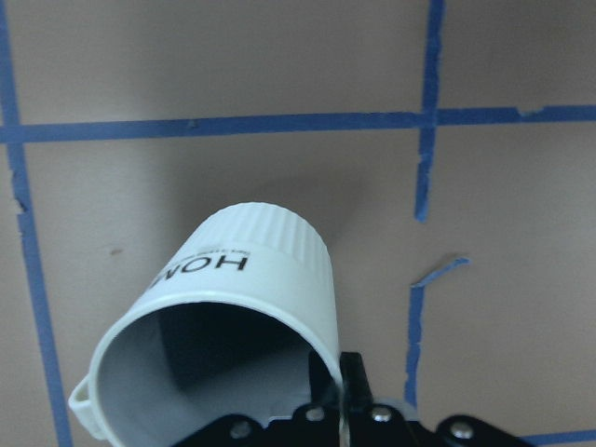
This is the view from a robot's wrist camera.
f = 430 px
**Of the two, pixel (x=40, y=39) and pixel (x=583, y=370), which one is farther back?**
pixel (x=583, y=370)

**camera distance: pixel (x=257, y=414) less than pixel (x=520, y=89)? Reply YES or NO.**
YES

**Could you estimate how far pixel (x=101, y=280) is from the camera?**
26.9 cm

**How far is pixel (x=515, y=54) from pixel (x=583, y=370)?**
22.4 cm

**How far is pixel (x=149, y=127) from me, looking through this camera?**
24.8 cm

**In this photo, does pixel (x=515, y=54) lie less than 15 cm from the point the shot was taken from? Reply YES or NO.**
NO

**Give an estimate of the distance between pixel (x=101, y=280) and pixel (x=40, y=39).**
14.1 cm

